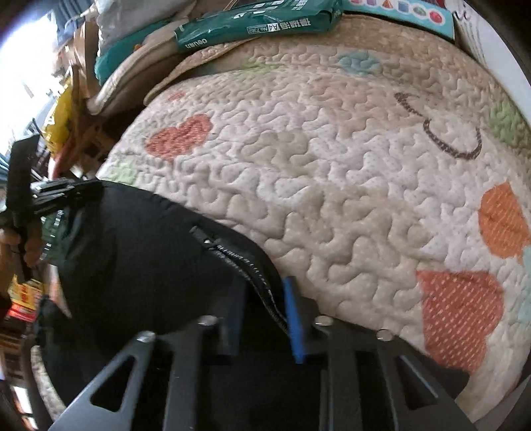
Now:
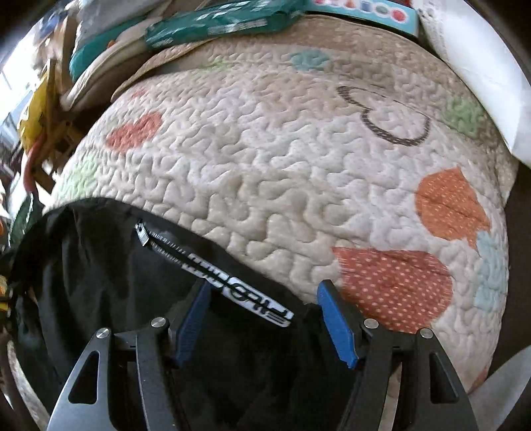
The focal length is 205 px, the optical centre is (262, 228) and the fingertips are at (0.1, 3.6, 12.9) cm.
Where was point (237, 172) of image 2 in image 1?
[318, 189]
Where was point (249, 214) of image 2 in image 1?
[333, 236]
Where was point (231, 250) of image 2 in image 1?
[312, 274]
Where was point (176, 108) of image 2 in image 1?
[226, 111]
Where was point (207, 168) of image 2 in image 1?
[282, 183]
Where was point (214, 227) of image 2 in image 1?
[292, 249]
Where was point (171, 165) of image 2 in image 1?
[235, 176]
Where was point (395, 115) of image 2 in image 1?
[451, 125]
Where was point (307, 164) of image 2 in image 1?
[383, 180]
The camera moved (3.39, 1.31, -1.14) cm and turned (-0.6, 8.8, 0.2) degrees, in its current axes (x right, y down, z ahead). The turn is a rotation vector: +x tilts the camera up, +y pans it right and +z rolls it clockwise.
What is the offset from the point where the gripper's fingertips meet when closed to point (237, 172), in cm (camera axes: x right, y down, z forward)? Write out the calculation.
Same point in image 1: (318, 189)
Lens distortion: small
Without the rotation = (318, 189) rotated by (0.6, -8.8, -0.2) degrees = (285, 188)
Parallax in x = 285 − 237 = 48 px
Pixels from centre = 285 − 262 = 23 px
Depth = (focal length × move right − pixels from centre × move ahead) ÷ parallax = (205 × 3.39 − 23 × (-1.14)) ÷ 48 = (694.95 − (-26.22)) ÷ 48 = 721.17 ÷ 48 = 15.0 cm
Right of the camera = (x − centre x) × depth ÷ focal length = (237 − 262) × 15.0 ÷ 205 = -1.8 cm
Down from the camera = (y − centre y) × depth ÷ focal length = (172 − 228) × 15.0 ÷ 205 = -4.1 cm
From the fingertips = (right, down, depth) − fingertips = (-1.8, -4.1, 15.0) − (0.1, 3.6, 12.9) = (-1.9, -7.7, 2.1) cm
Between the fingers? no
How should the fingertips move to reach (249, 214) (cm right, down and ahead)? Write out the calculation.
Same point in image 1: (333, 236)
Lens distortion: small
Without the rotation = (333, 236) rotated by (0.6, -8.8, -0.2) degrees = (299, 233)
Parallax in x = 299 − 249 = 50 px
Pixels from centre = 299 − 262 = 37 px
Depth = (focal length × move right − pixels from centre × move ahead) ÷ parallax = (205 × 3.39 − 37 × (-1.14)) ÷ 50 = (694.95 − (-42.18)) ÷ 50 = 737.13 ÷ 50 = 14.7 cm
Right of the camera = (x − centre x) × depth ÷ focal length = (249 − 262) × 14.7 ÷ 205 = -0.9 cm
Down from the camera = (y − centre y) × depth ÷ focal length = (214 − 228) × 14.7 ÷ 205 = -1.0 cm
From the fingertips = (right, down, depth) − fingertips = (-0.9, -1.0, 14.7) − (0.1, 3.6, 12.9) = (-1.0, -4.6, 1.8) cm
Between the fingers? no
